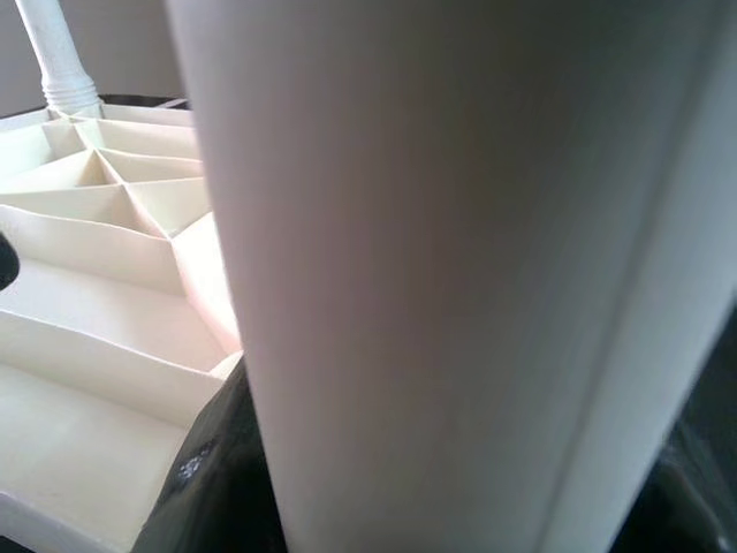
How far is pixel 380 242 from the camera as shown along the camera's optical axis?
5.2 cm

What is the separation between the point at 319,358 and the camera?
59mm

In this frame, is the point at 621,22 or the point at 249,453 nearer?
the point at 621,22

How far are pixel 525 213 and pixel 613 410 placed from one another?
1.15 inches

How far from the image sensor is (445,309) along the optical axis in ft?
0.175

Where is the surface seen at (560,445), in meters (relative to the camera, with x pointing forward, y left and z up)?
(0.060, -0.025, -0.023)

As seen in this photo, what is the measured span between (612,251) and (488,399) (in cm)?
2.3

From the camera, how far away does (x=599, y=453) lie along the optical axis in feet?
0.199

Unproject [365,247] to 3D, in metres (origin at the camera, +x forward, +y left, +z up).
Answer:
(0.052, 0.000, 0.003)

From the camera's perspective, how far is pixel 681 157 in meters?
0.047

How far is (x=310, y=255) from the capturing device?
0.180 feet

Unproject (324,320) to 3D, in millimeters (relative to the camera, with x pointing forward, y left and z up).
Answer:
(57, 5, -6)

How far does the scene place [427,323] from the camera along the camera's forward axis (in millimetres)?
54

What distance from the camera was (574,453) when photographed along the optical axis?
0.061 meters

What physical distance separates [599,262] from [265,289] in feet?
0.129

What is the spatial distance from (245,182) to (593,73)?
38mm

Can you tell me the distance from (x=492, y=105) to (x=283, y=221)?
2.6cm

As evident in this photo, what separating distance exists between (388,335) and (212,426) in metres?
0.028

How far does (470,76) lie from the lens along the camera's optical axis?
1.72 inches
